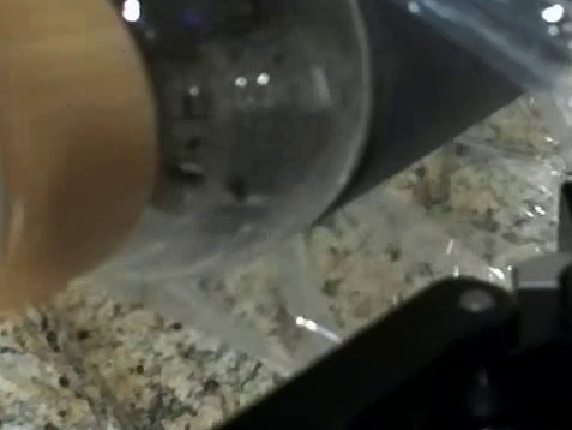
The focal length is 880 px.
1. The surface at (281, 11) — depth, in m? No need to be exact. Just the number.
0.13
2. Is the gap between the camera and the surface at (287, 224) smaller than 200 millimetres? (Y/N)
Y
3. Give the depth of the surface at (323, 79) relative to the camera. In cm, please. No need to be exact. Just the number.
14
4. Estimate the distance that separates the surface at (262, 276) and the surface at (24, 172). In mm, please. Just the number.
265
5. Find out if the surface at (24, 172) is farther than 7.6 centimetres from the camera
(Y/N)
Y
